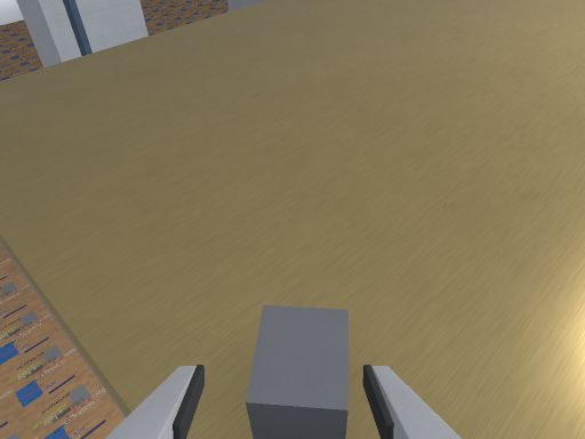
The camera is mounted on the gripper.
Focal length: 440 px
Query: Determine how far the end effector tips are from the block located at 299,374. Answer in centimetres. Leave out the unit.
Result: 3.5
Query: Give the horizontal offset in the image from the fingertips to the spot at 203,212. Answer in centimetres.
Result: left: 5.3
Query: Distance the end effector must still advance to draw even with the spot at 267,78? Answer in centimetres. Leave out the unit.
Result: 35.3
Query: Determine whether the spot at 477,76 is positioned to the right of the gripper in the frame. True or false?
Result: True
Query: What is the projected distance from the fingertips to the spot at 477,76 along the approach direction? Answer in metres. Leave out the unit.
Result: 0.334
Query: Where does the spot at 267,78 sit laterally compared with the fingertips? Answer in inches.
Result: left: 0.7
